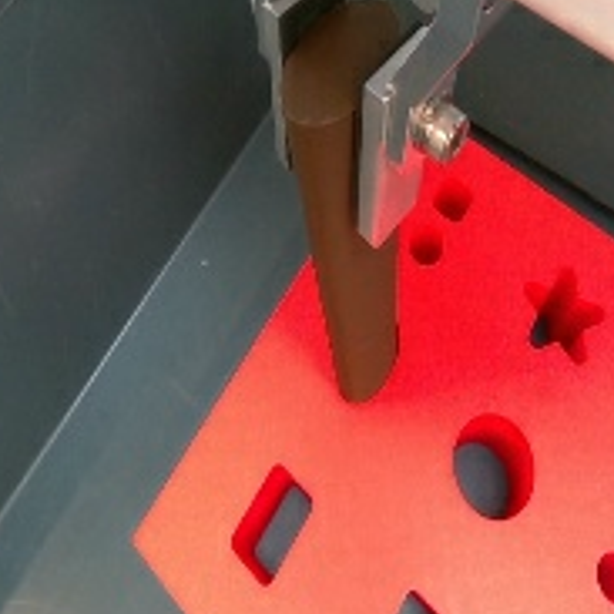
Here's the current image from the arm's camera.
<question>What's the range from the camera to the point at (535, 578)? Round it.</question>
<answer>Approximately 22 centimeters.</answer>
<question>Checking: how far is the point at (545, 209) from my camera right now? Round it.</question>
<answer>Approximately 27 centimeters.</answer>
<question>Need depth of the point at (219, 166) from the camera. Round it.</question>
<answer>Approximately 35 centimeters.</answer>
<question>Tell me if the point at (548, 236) is farther away than the point at (347, 608). (Y/N)</question>
<answer>Y.</answer>
<question>Estimate how far from the lens the point at (142, 182) is. Round it.</question>
<answer>Approximately 31 centimeters.</answer>
<question>How far is the point at (55, 246) from me, looking through this camera? Round it.</question>
<answer>Approximately 28 centimeters.</answer>
